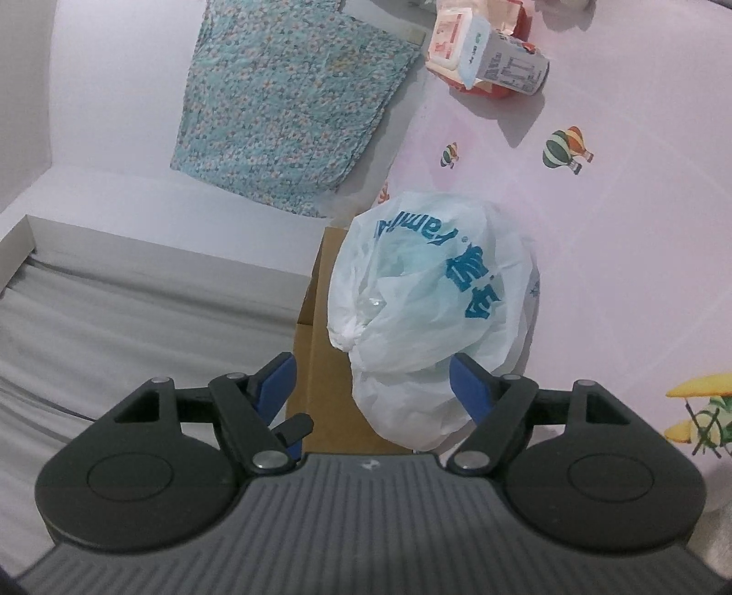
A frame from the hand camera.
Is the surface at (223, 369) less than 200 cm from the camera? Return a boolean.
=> true
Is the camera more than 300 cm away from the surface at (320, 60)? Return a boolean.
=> false
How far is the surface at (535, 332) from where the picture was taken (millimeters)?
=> 208 mm or so.
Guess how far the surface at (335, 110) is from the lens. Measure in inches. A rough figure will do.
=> 66 in.
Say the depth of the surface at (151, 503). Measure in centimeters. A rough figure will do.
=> It's roughly 4 cm from the lens.
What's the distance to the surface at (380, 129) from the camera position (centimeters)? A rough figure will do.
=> 175 cm or so.
